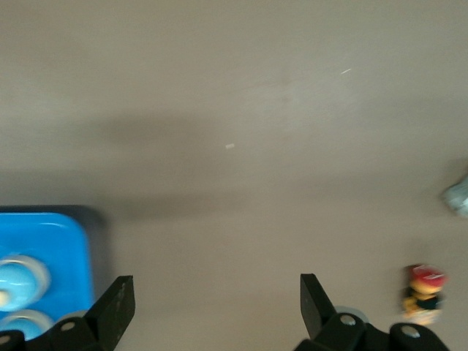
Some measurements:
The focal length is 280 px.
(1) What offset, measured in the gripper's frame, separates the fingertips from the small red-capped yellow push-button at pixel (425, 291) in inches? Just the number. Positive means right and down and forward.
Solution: 10.6, 4.7, 7.9
